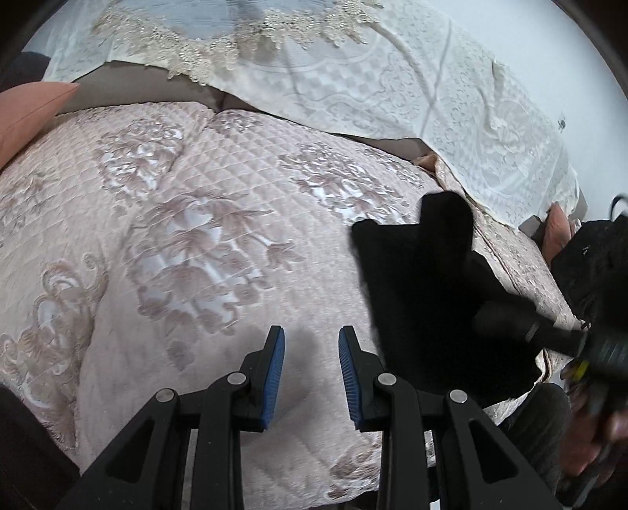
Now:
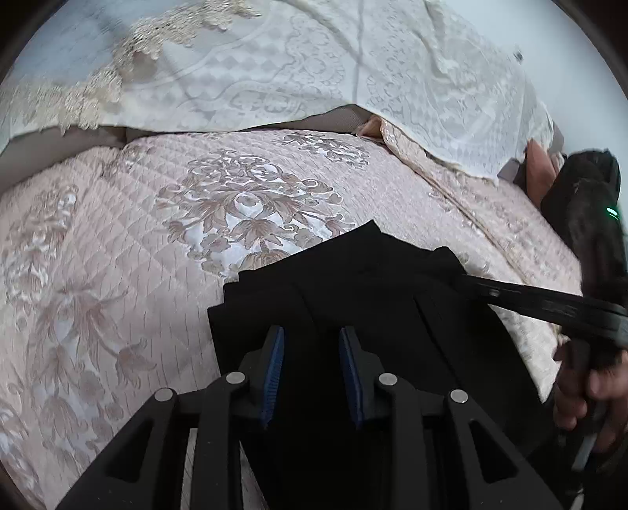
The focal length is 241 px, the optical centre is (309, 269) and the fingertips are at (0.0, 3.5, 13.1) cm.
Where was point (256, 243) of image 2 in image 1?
[362, 212]
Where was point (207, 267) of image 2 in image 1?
[334, 214]
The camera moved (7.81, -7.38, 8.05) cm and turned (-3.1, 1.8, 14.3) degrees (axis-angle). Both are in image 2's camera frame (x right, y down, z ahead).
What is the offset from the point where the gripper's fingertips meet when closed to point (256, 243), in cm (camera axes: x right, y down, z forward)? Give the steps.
Match in image 1: (362, 212)
Lens distortion: small
Without the rotation = (362, 212) rotated by (3.1, -1.8, -14.3) degrees = (337, 188)
Shift in x = 337 - 256 = 81 px
Pixels from centre = 337 - 309 = 28 px
Depth = (focal length × move right - pixels from centre × move ahead) / shift = (241 × 7.81 - 28 × 8.05) / 81 = (1882.21 - 225.4) / 81 = 1656.81 / 81 = 20.5 cm
Right of the camera = (x - centre x) × depth / focal length = (256 - 309) × 20.5 / 241 = -4.5 cm
Down from the camera = (y - centre y) × depth / focal length = (243 - 269) × 20.5 / 241 = -2.2 cm
From the fingertips = (right, down, depth) - fingertips = (-4.5, -2.2, 20.5) - (0.0, 3.5, 13.1) = (-4.5, -5.7, 7.4) cm
Would the fingertips close on that exact spot? no
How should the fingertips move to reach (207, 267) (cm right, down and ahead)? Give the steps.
Match in image 1: (334, 214)
Lens distortion: small
Without the rotation = (334, 214) rotated by (3.1, -1.8, -14.3) degrees = (311, 197)
Shift in x = 311 - 207 = 104 px
Pixels from centre = 311 - 309 = 2 px
Depth = (focal length × move right - pixels from centre × move ahead) / shift = (241 × 7.81 - 2 × 8.05) / 104 = (1882.21 - 16.1) / 104 = 1866.11 / 104 = 17.9 cm
Right of the camera ≈ -8.0 cm
Down from the camera ≈ -0.2 cm
From the fingertips = (right, down, depth) - fingertips = (-8.0, -0.2, 17.9) - (0.0, 3.5, 13.1) = (-8.0, -3.7, 4.8) cm
Would the fingertips close on that exact spot? no
